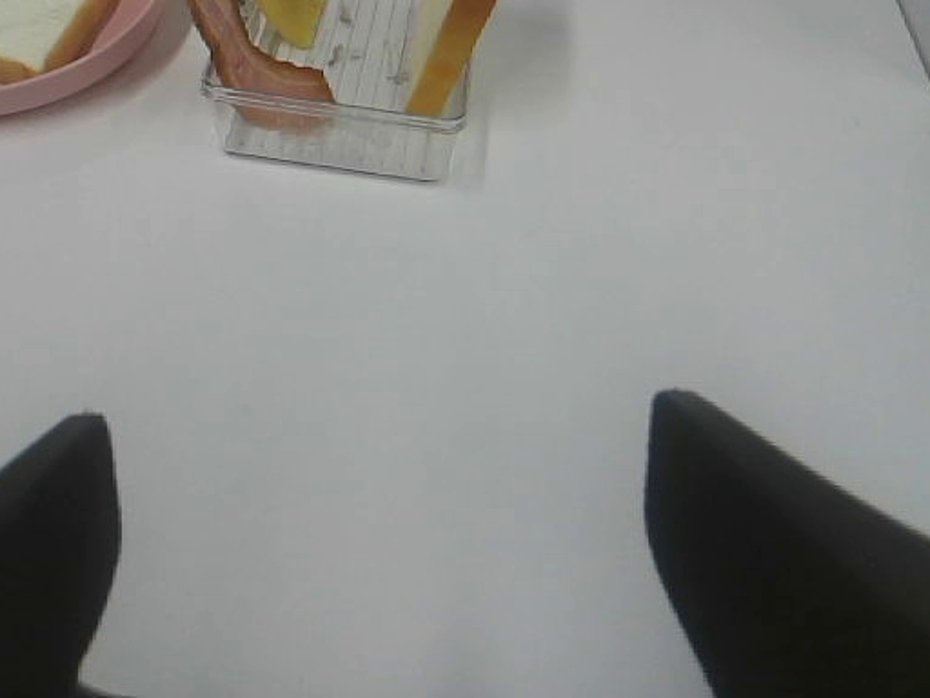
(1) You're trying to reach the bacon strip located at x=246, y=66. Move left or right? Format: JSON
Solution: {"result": "left"}
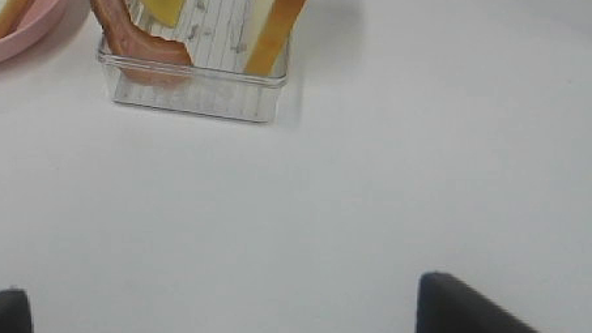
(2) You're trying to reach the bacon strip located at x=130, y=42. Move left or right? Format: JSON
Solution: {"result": "left"}
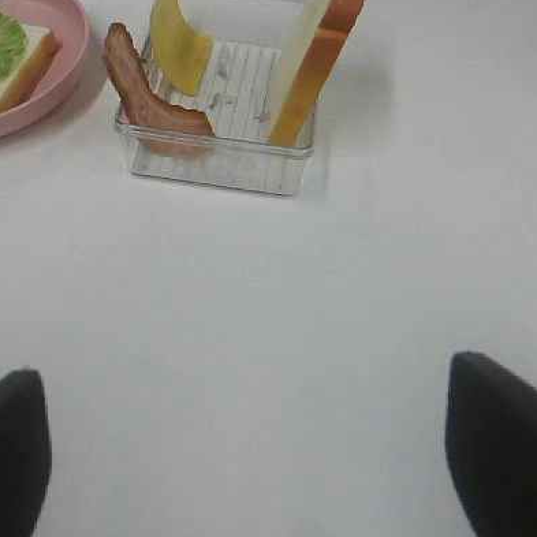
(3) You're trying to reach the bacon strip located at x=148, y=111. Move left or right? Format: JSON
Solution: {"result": "left"}
